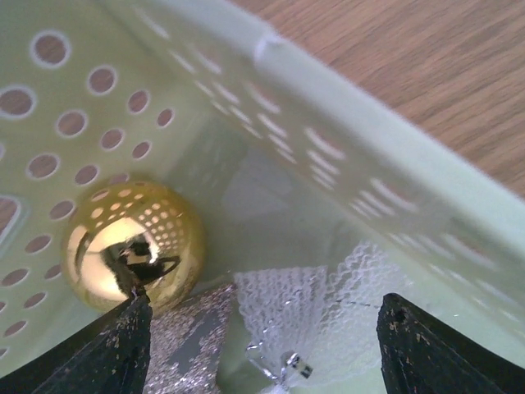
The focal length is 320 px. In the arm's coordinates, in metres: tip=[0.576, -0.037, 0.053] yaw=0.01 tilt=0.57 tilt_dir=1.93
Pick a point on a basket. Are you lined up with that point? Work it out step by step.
Basket: at (344, 156)
Where the gripper would land: (280, 295)
Error right in the image ≈ 0.024 m
Error up in the image ≈ 0.039 m
Image right, in the arm's axes = (cos(yaw), sin(yaw)) = (cos(0.01), sin(0.01)) = (1.000, 0.010)
Image up, in the arm's axes = (-sin(yaw), cos(yaw)) = (-0.010, 1.000)
Move = error right × image right + error up × image up = 0.024 × (1.000, 0.010) + 0.039 × (-0.010, 1.000) = (0.024, 0.039) m
New position = tip + move = (0.576, -0.037) + (0.024, 0.039) = (0.600, 0.002) m
Length of the move = √(0.024² + 0.039²) = 0.046 m
Lined up (within 0.02 m)? 0.046 ≥ 0.02, so no
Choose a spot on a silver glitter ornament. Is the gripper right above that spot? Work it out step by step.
Silver glitter ornament: at (184, 336)
Where the gripper would land: (280, 295)
Error right in the image ≈ -0.034 m
Error up in the image ≈ -0.015 m
Image right, in the arm's axes = (cos(yaw), sin(yaw)) = (cos(0.01), sin(0.01)) = (1.000, 0.010)
Image up, in the arm's axes = (-sin(yaw), cos(yaw)) = (-0.010, 1.000)
Move = error right × image right + error up × image up = -0.034 × (1.000, 0.010) + (-0.015) × (-0.010, 1.000) = (-0.034, -0.015) m
New position = tip + move = (0.576, -0.037) + (-0.034, -0.015) = (0.542, -0.052) m
Length of the move = √((-0.034)² + (-0.015)²) = 0.037 m
Lined up (within 0.02 m)? 0.037 ≥ 0.02, so no
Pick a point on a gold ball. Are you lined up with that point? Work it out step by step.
Gold ball: at (131, 250)
Where the gripper would land: (280, 295)
Error right in the image ≈ -0.041 m
Error up in the image ≈ 0.019 m
Image right, in the arm's axes = (cos(yaw), sin(yaw)) = (cos(0.01), sin(0.01)) = (1.000, 0.010)
Image up, in the arm's axes = (-sin(yaw), cos(yaw)) = (-0.010, 1.000)
Move = error right × image right + error up × image up = -0.041 × (1.000, 0.010) + 0.019 × (-0.010, 1.000) = (-0.041, 0.019) m
New position = tip + move = (0.576, -0.037) + (-0.041, 0.019) = (0.535, -0.018) m
Length of the move = √((-0.041)² + 0.019²) = 0.045 m
Lined up (within 0.02 m)? 0.045 ≥ 0.02, so no
